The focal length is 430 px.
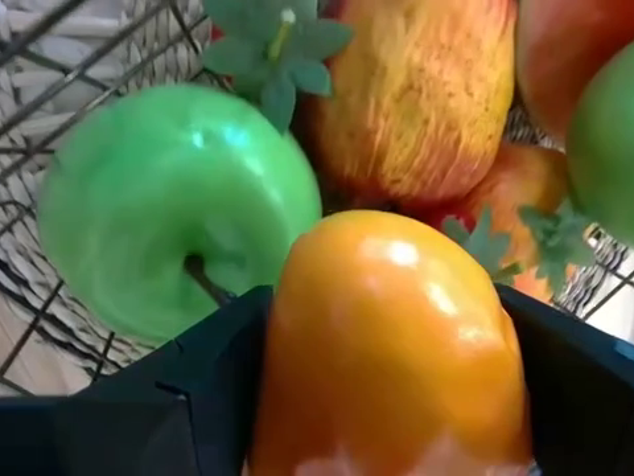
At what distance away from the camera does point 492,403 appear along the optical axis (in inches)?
2.70

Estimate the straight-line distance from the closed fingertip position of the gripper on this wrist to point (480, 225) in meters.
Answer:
0.05

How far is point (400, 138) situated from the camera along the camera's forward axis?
123 millimetres

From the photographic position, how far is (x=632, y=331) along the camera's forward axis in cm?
31.1

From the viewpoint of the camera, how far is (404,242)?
78mm

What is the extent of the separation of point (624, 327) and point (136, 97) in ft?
1.16

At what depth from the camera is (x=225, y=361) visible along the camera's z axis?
2.89 inches

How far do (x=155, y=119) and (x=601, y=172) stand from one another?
13.2 cm

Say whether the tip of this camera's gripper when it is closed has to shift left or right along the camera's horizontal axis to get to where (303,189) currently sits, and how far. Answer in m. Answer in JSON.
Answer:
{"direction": "left", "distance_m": 0.023}

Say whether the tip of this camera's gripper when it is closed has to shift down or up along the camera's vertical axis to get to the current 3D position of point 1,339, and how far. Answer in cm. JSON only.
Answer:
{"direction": "down", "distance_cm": 2.2}

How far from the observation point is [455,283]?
0.07 m

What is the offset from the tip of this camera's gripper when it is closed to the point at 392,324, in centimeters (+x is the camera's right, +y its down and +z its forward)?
(-0.7, -0.5, -3.9)

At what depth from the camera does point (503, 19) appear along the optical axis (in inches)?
4.89

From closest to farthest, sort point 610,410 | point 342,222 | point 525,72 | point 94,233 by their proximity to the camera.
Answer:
1. point 610,410
2. point 342,222
3. point 94,233
4. point 525,72

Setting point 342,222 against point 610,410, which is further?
point 342,222

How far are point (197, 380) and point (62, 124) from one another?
135 mm

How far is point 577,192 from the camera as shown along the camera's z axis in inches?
5.68

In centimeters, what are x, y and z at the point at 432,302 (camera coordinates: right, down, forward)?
(2.0, 1.1, 7.1)

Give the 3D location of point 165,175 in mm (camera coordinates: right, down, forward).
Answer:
(-35, -15, 103)

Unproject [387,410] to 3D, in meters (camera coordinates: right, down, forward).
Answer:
(0.011, 0.027, 0.067)

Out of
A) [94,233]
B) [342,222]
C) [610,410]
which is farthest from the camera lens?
[94,233]

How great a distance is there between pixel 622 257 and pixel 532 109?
175 mm

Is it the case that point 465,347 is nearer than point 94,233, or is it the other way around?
point 465,347

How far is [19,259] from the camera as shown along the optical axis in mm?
169

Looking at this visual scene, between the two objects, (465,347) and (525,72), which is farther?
(525,72)

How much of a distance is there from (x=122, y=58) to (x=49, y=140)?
0.128 feet

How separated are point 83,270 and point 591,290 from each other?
29.7cm
